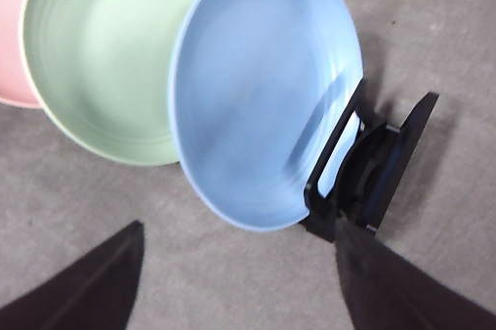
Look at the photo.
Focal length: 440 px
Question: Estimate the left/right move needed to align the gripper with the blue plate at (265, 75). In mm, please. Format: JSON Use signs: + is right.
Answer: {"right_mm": 21}

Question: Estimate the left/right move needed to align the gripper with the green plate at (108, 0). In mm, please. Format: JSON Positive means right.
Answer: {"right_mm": -110}

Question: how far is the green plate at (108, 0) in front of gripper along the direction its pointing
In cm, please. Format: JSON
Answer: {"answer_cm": 28.9}

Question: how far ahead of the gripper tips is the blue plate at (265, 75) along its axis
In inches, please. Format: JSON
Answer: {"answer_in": 9.1}

